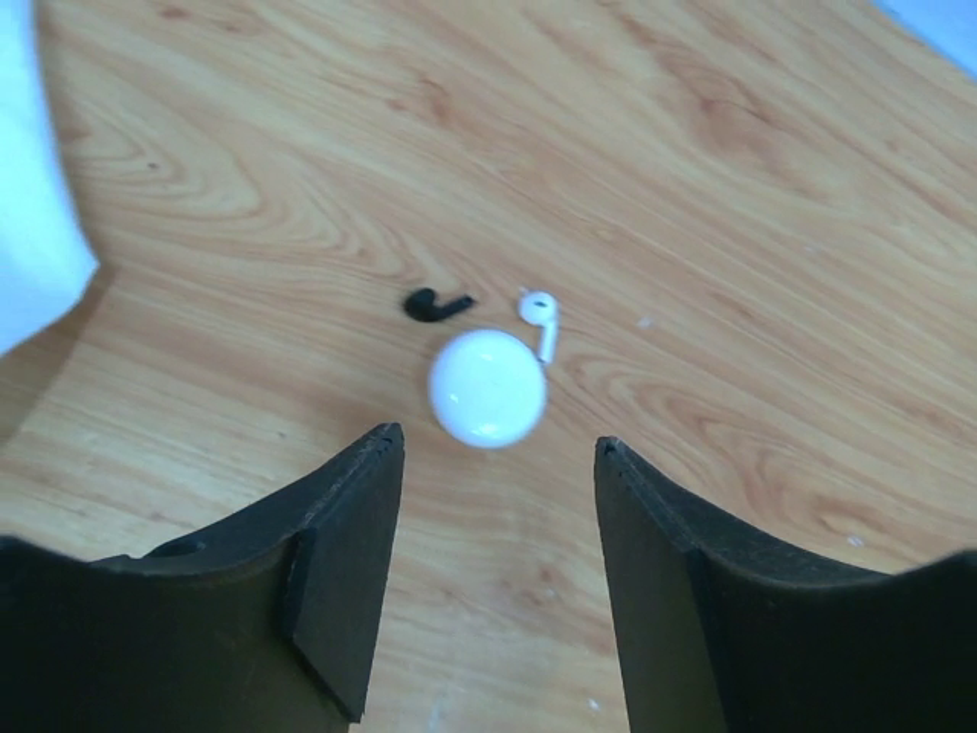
Suppose the gripper extends 90 mm forward. Do the fingertips end up short of the point level with the white earbud @ (538, 306)? Write 1 for yes and 0 for no.
1
Which way — right or left — should the gripper move to line up with the small black earbud @ (422, 306)?
left
If the goal is to move the gripper away from the white earbud @ (538, 306), is the correct sideways direction left or right?
left
